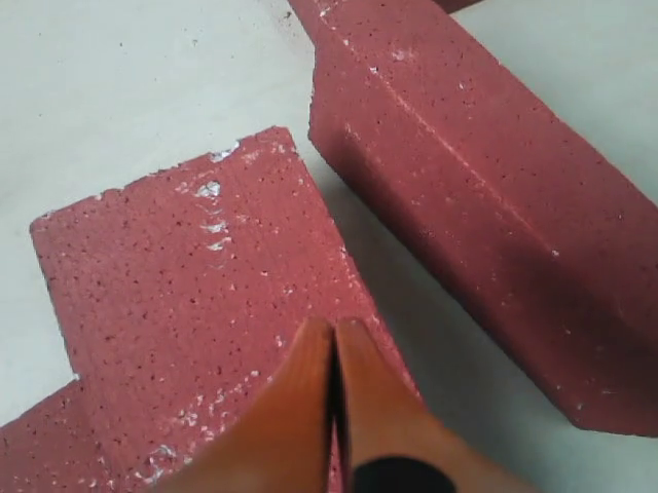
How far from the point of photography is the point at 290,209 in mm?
223

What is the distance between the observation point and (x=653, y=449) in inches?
11.33

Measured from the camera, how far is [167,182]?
224mm

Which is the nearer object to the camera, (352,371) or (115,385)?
(352,371)

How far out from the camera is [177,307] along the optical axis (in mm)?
208

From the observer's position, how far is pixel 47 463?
22.6 cm

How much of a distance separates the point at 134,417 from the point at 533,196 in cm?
17.7

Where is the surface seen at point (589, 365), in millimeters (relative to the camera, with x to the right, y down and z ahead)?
(119, 64, 232)

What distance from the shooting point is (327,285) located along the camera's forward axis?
0.213 m

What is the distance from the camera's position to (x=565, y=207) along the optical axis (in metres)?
0.202

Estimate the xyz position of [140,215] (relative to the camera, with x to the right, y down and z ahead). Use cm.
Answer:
(-8.1, -0.4, 21.9)

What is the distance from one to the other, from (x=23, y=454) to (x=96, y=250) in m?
0.100

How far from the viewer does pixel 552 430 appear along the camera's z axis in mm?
289

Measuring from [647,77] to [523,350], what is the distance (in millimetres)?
231

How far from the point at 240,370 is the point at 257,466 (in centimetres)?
14.3

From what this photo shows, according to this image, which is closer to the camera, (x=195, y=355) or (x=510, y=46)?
(x=195, y=355)

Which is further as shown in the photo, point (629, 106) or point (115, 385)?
point (629, 106)

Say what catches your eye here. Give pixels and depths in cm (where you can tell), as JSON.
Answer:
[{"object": "edge-standing brick", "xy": [483, 196]}, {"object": "speckled brick", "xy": [196, 298], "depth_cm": 20.9}]
